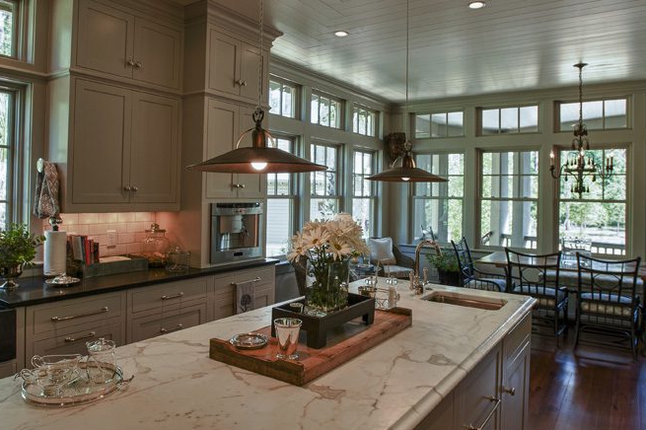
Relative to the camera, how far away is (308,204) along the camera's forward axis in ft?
19.0

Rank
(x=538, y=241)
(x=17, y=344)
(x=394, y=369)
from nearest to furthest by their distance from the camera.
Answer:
(x=394, y=369) → (x=17, y=344) → (x=538, y=241)

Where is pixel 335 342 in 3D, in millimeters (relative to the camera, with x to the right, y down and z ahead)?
(46, 484, 1899)

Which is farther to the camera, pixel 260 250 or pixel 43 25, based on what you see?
pixel 260 250

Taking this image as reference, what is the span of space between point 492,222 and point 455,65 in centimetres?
258

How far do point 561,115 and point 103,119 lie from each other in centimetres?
563

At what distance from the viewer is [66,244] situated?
326 centimetres

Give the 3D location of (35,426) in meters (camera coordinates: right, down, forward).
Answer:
(-0.73, 0.54, 1.26)

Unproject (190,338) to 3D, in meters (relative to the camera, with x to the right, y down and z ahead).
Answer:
(-0.55, 0.51, 2.03)

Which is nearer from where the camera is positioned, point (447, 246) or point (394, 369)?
point (394, 369)

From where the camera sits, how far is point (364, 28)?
13.5 ft

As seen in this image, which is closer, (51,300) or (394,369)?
(394,369)

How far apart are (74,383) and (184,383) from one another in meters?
0.33

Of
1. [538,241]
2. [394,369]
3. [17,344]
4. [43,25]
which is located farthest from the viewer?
[538,241]

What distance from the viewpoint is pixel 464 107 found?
7.04m

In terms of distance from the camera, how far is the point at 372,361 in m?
1.82

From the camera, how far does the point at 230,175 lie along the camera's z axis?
13.0 ft

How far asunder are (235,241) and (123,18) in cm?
188

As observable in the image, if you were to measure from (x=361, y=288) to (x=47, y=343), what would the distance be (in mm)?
1781

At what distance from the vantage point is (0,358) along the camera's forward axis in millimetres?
2529

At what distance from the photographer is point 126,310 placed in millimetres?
3111

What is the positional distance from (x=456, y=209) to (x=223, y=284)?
14.5 ft

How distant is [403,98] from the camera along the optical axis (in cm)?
701
